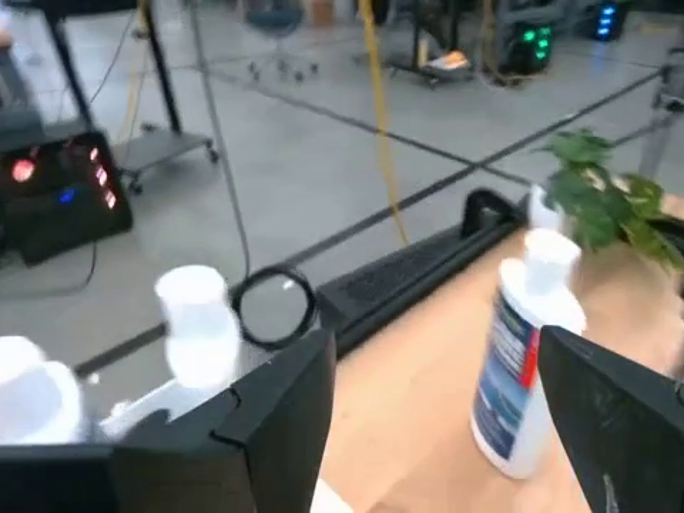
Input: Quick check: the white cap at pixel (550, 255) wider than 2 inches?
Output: no
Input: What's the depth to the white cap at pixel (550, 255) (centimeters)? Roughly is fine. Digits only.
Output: 24
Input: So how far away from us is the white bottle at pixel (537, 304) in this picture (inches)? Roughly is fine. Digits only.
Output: 10
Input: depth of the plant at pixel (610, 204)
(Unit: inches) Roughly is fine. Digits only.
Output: 19
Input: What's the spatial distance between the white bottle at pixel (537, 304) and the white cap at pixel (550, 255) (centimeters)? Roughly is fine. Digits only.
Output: 3
